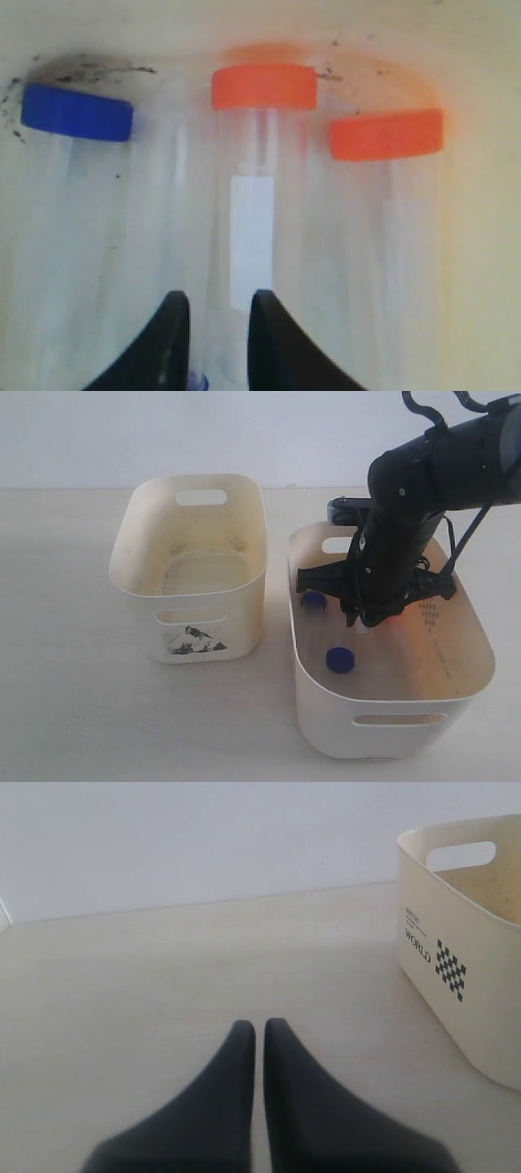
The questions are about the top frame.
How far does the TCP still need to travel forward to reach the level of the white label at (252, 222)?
52 mm
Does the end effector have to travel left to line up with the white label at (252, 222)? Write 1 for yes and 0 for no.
0
